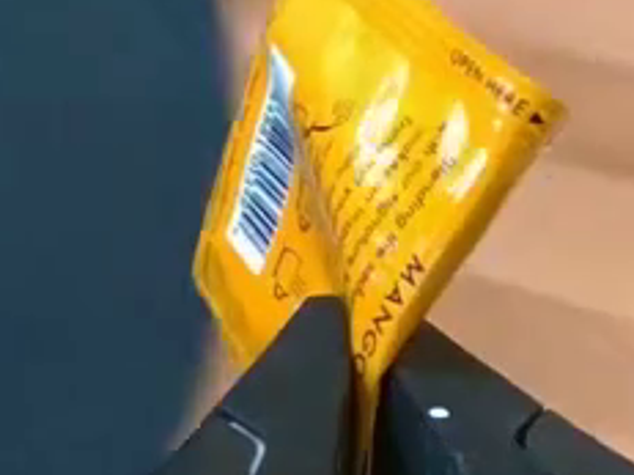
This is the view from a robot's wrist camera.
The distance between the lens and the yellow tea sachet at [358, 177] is 3.7 inches.
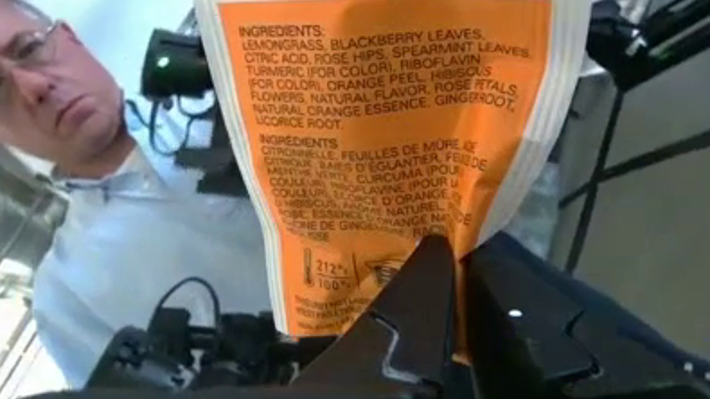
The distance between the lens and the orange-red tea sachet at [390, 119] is 3.9 inches.
